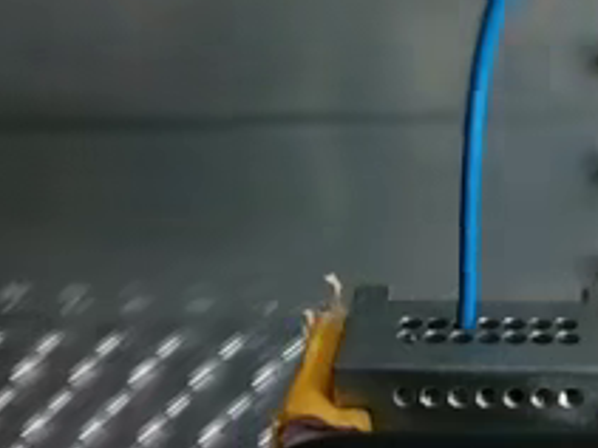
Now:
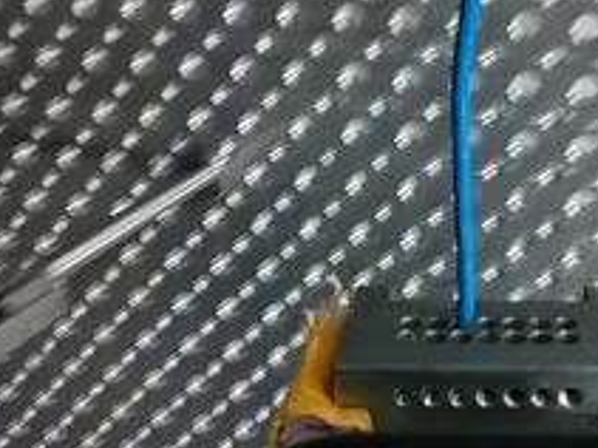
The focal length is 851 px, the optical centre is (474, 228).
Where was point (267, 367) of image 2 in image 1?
out of view
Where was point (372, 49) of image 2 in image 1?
out of view
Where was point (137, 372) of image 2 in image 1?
out of view
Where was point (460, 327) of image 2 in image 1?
on the gripper
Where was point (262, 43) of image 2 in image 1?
out of view
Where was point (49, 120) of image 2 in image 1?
out of view
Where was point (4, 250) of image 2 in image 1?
out of view
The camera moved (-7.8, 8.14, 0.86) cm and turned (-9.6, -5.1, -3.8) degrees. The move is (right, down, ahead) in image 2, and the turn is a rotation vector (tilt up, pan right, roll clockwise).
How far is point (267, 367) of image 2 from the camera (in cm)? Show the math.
Match in image 1: out of view, so can't triangulate
Depth ≈ 35.5 cm
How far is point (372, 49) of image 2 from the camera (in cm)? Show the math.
Match in image 1: out of view, so can't triangulate
Depth ≈ 28.9 cm
